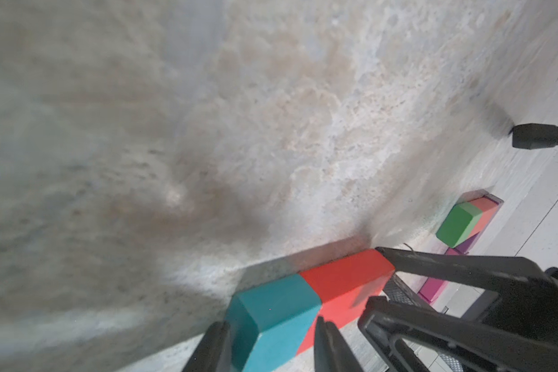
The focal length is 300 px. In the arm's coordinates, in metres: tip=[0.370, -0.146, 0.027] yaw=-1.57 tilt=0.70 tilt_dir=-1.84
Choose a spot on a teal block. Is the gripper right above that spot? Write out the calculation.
Teal block: at (272, 308)
Where the gripper would land: (275, 332)
Offset right in the picture ≈ 0.003 m
Offset up in the picture ≈ 0.004 m
Picture right, in the arm's axes = (cos(yaw), sin(yaw)) = (cos(-1.57), sin(-1.57)) = (0.001, -1.000)
Picture up, in the arm's axes = (-sin(yaw), cos(yaw)) = (1.000, 0.001)
Move = offset right × picture right + offset up × picture up = 0.003 × (0.001, -1.000) + 0.004 × (1.000, 0.001) = (0.004, -0.003) m
New position = tip + move = (0.370, -0.146) + (0.004, -0.003) = (0.374, -0.149) m
Length of the move = √(0.004² + (-0.003)²) = 0.005 m
Lined up (within 0.02 m)? 0.005 < 0.02, so yes
